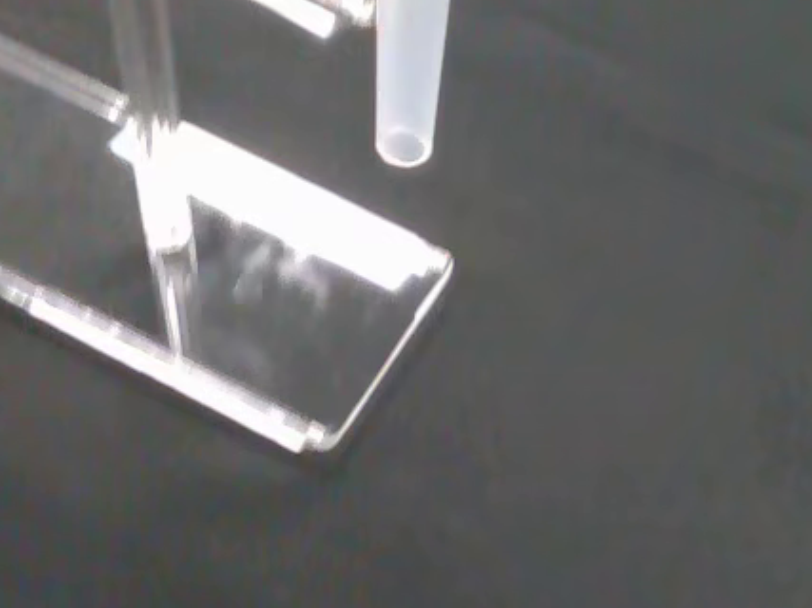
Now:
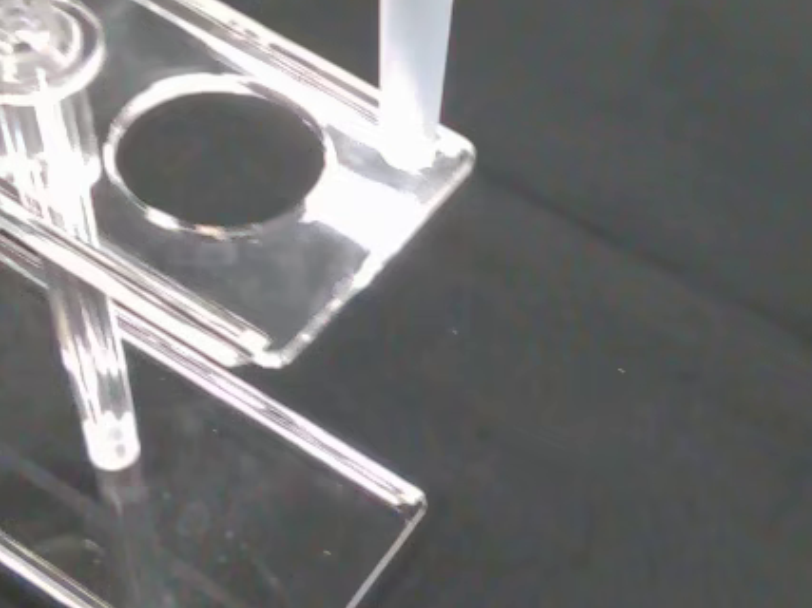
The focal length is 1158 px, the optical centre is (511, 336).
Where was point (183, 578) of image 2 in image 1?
[243, 337]
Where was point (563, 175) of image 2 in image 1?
out of view
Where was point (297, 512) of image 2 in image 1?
[338, 282]
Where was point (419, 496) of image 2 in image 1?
[446, 260]
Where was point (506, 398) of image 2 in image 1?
[515, 183]
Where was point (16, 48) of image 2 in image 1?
out of view
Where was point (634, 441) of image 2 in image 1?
[633, 216]
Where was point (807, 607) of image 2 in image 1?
[795, 343]
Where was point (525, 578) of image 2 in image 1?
[546, 329]
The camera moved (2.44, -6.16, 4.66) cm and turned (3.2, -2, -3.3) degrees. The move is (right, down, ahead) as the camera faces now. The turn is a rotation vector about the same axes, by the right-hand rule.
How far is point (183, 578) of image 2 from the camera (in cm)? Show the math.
Same point in image 1: (243, 337)
Lens distortion: small
With the camera's turn undone = (243, 337) rotated by (-3.2, 2, 3.3) degrees = (283, 387)
Disparity in y = 387 - 578 = -191 px
Pixels from centre = 387 - 336 = 51 px
Depth = (focal length * move down - pixels from centre * move ahead) / disparity = (1158 * (-6.16) - 51 * 4.66) / (-191) = (-7133.28 - 237.66) / (-191) = -7370.94 / (-191) = 38.6 cm
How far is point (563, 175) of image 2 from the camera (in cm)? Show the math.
Same point in image 1: out of view, so can't triangulate
Depth ≈ 53.2 cm
